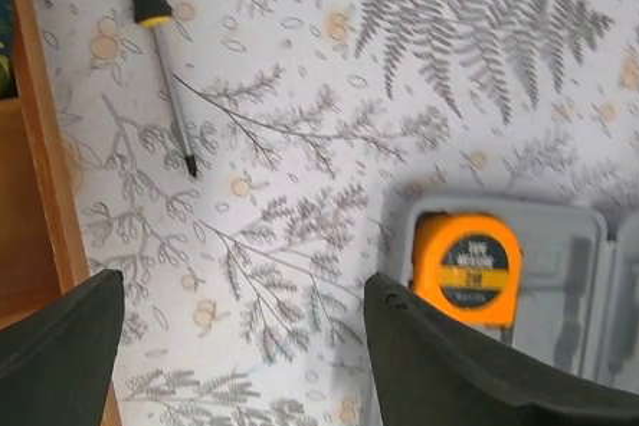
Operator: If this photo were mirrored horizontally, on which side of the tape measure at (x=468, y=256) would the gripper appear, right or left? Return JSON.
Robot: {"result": "right"}
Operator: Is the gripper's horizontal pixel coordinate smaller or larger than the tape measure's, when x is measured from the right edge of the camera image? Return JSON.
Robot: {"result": "larger"}
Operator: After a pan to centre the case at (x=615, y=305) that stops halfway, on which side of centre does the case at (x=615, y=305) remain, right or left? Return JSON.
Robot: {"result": "right"}
